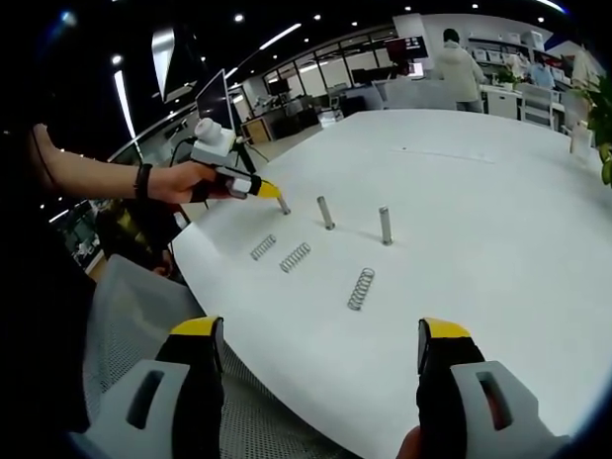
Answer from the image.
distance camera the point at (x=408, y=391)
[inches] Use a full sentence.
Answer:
Seen from the camera, the point at (x=408, y=391) lies at a depth of 5.1 in.
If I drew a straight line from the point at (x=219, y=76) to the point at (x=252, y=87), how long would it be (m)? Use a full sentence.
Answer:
The distance separating the point at (x=219, y=76) and the point at (x=252, y=87) is roughly 6.071 m.
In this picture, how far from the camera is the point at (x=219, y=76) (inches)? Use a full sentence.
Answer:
Measured from the camera, the point at (x=219, y=76) is 19.1 in away.
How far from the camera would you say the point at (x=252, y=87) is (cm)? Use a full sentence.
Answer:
The z-distance from the camera to the point at (x=252, y=87) is 506.1 cm.
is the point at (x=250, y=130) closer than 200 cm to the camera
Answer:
no
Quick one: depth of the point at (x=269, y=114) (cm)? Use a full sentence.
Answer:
The point at (x=269, y=114) sits 456.0 cm from the camera.
